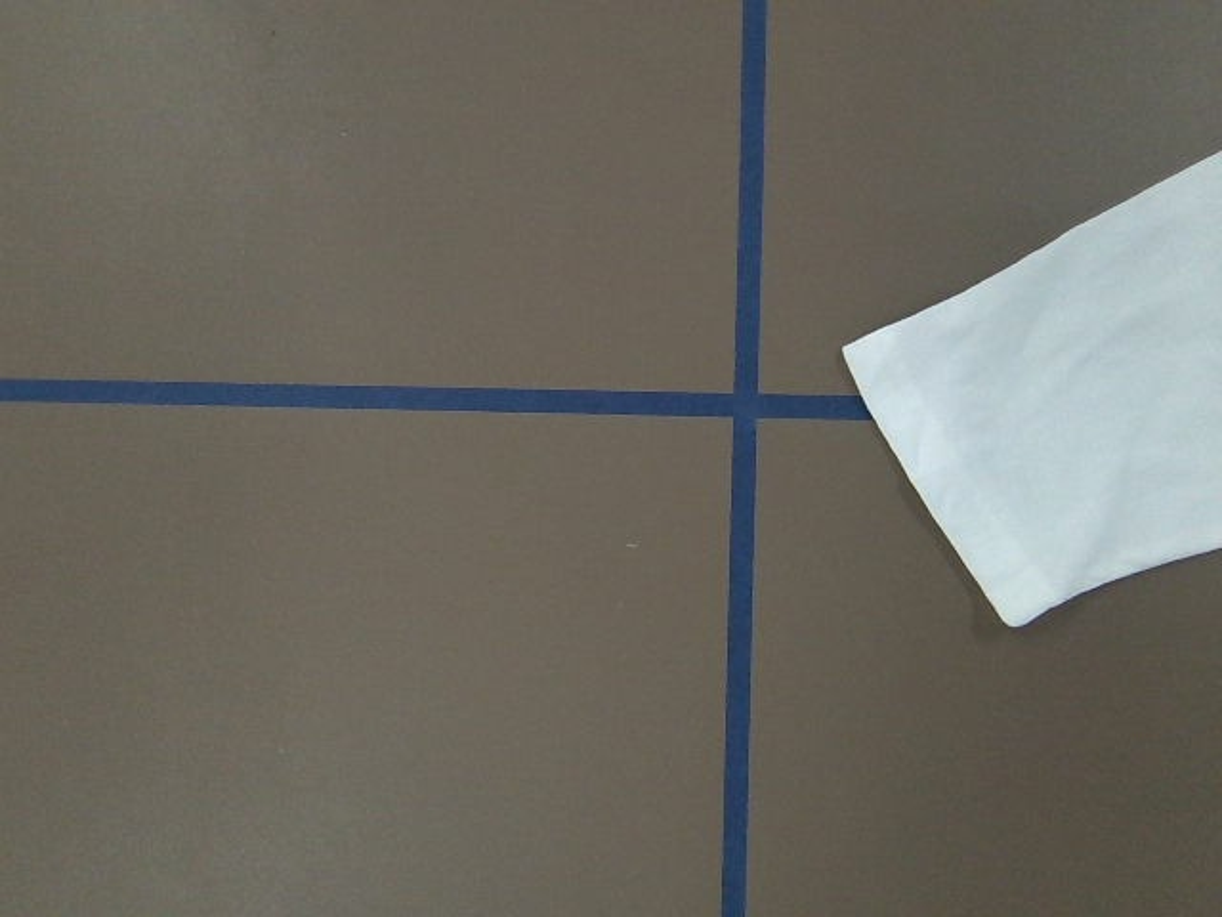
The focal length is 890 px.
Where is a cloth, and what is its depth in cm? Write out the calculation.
Position in the image: (1045, 405)
Edges: (1031, 254), (1187, 554)
Size in pixels = √((1187 − 1031)² + (554 − 254)²) = 338 px
Physical size ≈ 13.2 cm
Depth = focal length × physical size ÷ size in pixels = 890 × 13.2 ÷ 338 = 34.8 cm
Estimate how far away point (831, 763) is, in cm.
35.8
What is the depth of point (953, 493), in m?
0.354
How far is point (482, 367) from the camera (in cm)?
37.1
